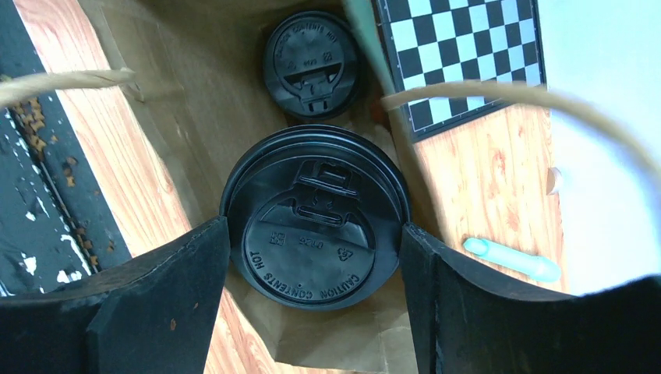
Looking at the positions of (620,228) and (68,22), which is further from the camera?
(620,228)

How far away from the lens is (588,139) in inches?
22.65

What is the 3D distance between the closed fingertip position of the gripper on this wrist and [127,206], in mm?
265

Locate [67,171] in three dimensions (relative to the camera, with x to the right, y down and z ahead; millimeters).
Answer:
(-249, -13, 317)

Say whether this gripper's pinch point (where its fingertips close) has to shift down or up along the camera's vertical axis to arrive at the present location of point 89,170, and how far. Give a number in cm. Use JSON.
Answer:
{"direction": "up", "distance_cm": 3.2}

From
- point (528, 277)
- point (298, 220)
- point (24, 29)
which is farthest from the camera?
point (528, 277)

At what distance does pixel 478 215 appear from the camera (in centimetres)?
55.8

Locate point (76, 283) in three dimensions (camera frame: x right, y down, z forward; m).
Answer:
(-0.059, 0.023, 0.077)

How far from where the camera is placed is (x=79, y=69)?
0.303 metres

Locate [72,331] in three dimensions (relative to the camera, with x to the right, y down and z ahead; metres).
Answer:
(-0.045, 0.026, 0.058)

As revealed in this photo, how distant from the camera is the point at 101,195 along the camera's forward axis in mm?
329

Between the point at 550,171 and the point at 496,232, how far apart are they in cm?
17.5

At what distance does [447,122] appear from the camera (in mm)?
481

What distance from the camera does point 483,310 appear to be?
65 millimetres

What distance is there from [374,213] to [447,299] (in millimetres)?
56

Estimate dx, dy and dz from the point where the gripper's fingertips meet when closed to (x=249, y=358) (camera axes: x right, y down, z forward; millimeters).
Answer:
(-88, 193, 255)

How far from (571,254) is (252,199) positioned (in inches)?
30.31

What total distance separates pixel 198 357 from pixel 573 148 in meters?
0.707

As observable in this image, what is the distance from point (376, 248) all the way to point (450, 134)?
0.419m

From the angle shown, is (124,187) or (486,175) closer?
(124,187)

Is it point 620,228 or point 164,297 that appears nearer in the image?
point 164,297

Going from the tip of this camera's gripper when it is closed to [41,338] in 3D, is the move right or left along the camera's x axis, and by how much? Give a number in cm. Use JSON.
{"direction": "left", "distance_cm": 4.0}

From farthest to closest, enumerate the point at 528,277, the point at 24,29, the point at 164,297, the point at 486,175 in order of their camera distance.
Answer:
1. the point at 528,277
2. the point at 486,175
3. the point at 24,29
4. the point at 164,297

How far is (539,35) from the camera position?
552 mm

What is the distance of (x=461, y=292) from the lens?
7.6 centimetres

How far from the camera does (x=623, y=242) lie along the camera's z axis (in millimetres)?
588

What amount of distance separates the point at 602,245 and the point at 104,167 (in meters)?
0.798
